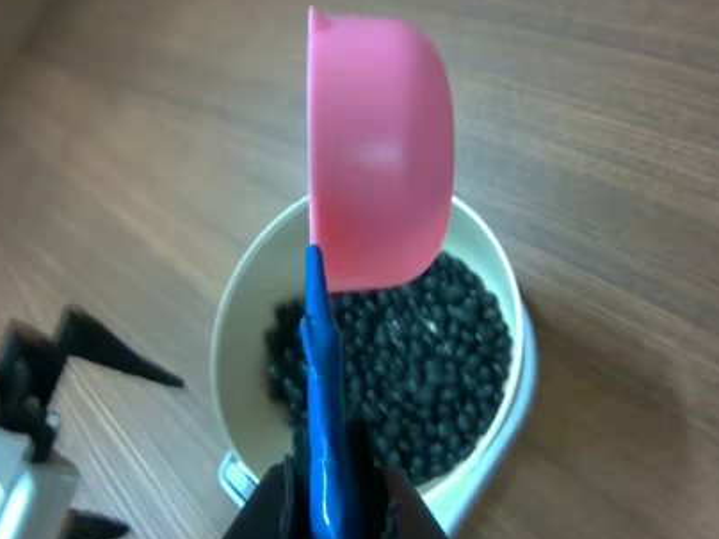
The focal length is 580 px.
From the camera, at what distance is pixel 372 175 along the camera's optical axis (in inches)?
5.14

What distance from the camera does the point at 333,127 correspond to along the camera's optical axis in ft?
0.42

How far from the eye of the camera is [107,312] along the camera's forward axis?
0.53 metres

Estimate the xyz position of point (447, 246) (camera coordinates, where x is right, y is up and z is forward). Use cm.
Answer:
(4.7, 1.2, 31.4)

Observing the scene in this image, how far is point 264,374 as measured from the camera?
1.095ft

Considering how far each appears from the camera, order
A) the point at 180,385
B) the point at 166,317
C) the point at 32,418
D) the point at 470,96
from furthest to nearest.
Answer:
1. the point at 166,317
2. the point at 470,96
3. the point at 180,385
4. the point at 32,418

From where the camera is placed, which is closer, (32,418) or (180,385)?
(32,418)

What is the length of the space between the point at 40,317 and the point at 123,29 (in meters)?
0.35

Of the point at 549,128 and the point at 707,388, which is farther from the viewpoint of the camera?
the point at 549,128

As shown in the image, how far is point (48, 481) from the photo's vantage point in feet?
0.75

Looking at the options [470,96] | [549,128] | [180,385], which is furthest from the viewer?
[470,96]

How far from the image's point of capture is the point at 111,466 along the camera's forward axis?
0.47 m

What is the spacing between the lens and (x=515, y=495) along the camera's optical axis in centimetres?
31.4

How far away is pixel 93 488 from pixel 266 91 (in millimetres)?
373

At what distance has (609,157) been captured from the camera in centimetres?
34.7

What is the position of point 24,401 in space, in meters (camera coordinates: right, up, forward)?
(-0.163, -0.064, 0.272)

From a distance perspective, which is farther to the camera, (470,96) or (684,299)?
(470,96)

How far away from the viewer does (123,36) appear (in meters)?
0.67

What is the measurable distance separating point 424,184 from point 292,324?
22.0 centimetres

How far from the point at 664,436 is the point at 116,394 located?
0.42 meters

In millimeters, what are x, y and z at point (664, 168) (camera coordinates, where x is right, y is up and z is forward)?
(171, 57, 330)

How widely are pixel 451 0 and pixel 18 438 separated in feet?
1.33

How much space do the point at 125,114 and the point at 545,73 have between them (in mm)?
441
